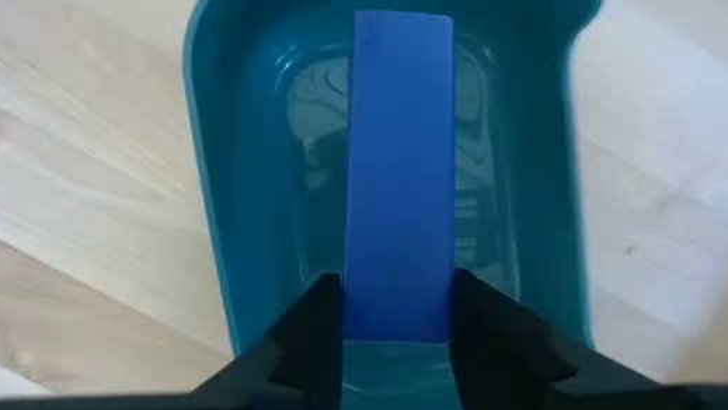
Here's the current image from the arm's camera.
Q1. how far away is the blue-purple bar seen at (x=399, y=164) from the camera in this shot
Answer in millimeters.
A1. around 100 millimeters

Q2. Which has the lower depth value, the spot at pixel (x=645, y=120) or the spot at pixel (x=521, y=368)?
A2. the spot at pixel (x=521, y=368)

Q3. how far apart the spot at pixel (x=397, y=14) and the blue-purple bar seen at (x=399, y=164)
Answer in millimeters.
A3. around 34 millimeters

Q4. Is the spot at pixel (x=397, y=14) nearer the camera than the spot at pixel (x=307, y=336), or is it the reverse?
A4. the spot at pixel (x=307, y=336)

